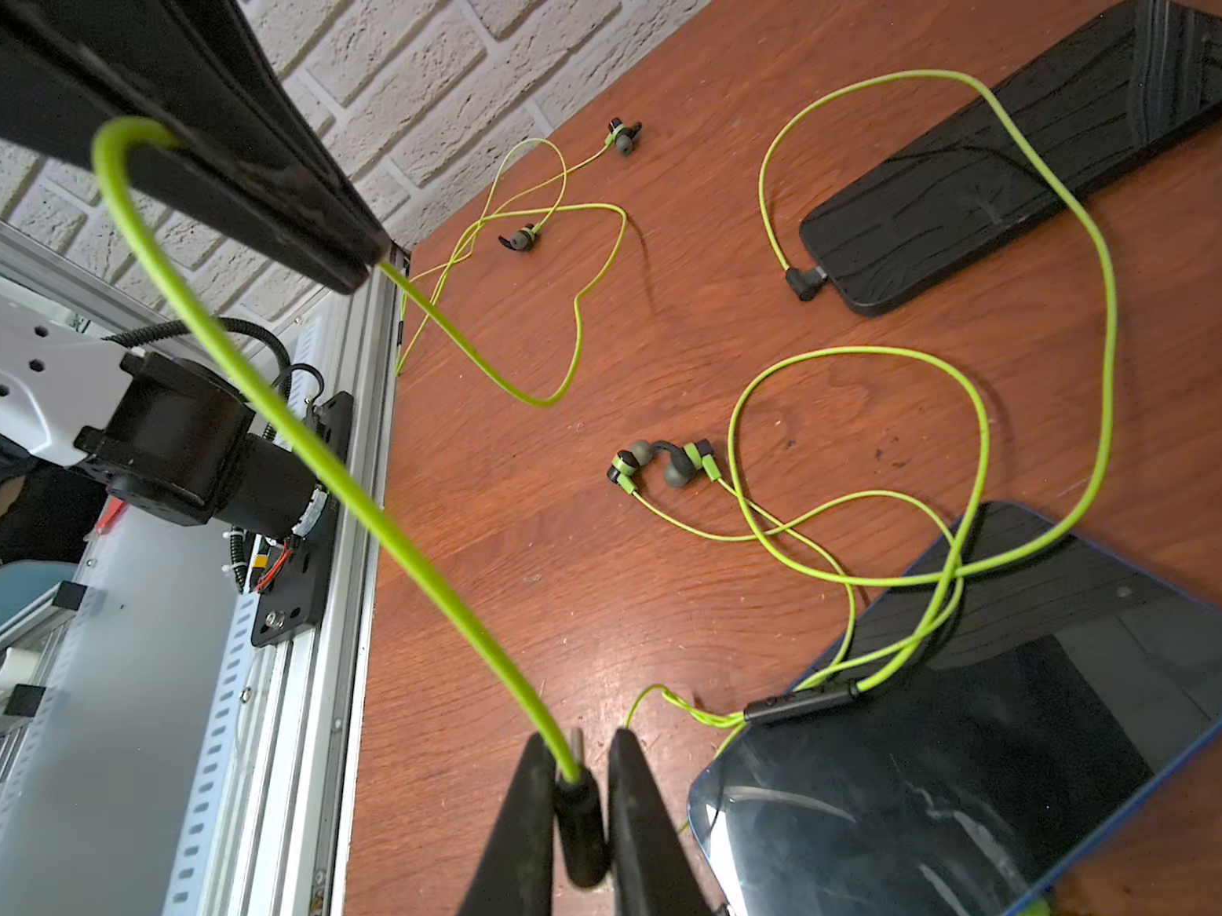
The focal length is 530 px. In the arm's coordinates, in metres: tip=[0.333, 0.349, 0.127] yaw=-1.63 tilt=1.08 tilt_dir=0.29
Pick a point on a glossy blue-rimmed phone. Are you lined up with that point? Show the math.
Glossy blue-rimmed phone: pixel (1001, 775)
Spot straight below the gripper: (588, 764)
Gap right in the picture ~ 0.063 m
Gap up in the picture ~ 0.001 m
Picture right, in the arm's axes = (cos(yaw), sin(yaw)) = (cos(-1.63), sin(-1.63)) = (-0.059, -0.998)
Picture up, in the arm's axes = (-sin(yaw), cos(yaw)) = (0.998, -0.059)
Move = gap right * picture right + gap up * picture up = 0.063 * (-0.059, -0.998) + 0.001 * (0.998, -0.059) = (-0.003, -0.063) m
New position = tip + move = (0.333, 0.349) + (-0.003, -0.063) = (0.330, 0.286) m
Length of the move = sqrt((-0.003)**2 + (-0.063)**2) = 0.063 m
Lined up (within 0.02 m)? 0.063 >= 0.02, so no
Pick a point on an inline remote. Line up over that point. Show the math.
Inline remote: pixel (804, 704)
Spot straight below the gripper: (588, 764)
Gap right in the picture ~ 0.018 m
Gap up in the picture ~ 0.018 m
Picture right, in the arm's axes = (cos(yaw), sin(yaw)) = (cos(-1.63), sin(-1.63)) = (-0.059, -0.998)
Picture up, in the arm's axes = (-sin(yaw), cos(yaw)) = (0.998, -0.059)
Move = gap right * picture right + gap up * picture up = 0.018 * (-0.059, -0.998) + 0.018 * (0.998, -0.059) = (0.017, -0.019) m
New position = tip + move = (0.333, 0.349) + (0.017, -0.019) = (0.350, 0.330) m
Length of the move = sqrt(0.017**2 + (-0.019)**2) = 0.025 m
Already lined up (within 0.02 m)? 0.025 >= 0.02, so no
